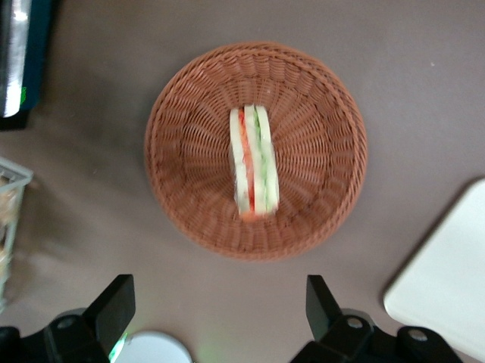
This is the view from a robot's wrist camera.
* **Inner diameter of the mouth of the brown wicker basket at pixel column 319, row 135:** 27.4 centimetres
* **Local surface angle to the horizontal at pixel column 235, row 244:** 54 degrees
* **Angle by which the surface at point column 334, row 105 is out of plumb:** 25 degrees
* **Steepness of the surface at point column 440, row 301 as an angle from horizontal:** 1 degree
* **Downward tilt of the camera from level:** 72 degrees
